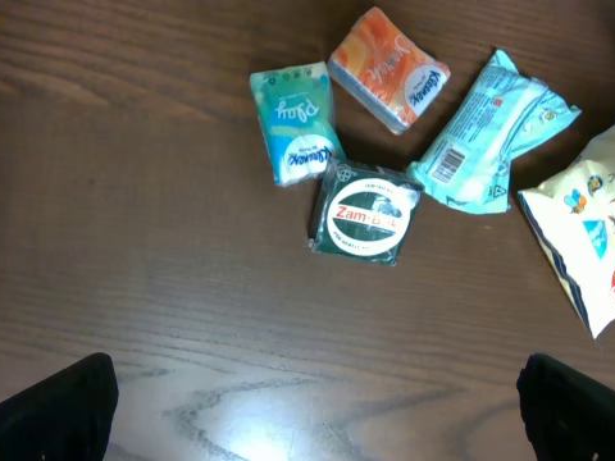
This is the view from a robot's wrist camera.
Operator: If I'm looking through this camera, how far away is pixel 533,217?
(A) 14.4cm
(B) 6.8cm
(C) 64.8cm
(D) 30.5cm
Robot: D
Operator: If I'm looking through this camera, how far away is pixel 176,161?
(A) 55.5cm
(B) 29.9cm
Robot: B
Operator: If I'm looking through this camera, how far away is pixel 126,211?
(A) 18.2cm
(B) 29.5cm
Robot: B
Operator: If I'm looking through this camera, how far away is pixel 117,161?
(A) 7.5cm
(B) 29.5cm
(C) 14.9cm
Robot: B
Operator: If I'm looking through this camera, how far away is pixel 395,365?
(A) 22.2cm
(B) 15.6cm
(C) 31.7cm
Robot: C
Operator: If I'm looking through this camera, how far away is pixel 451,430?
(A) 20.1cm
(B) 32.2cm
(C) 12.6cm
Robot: B
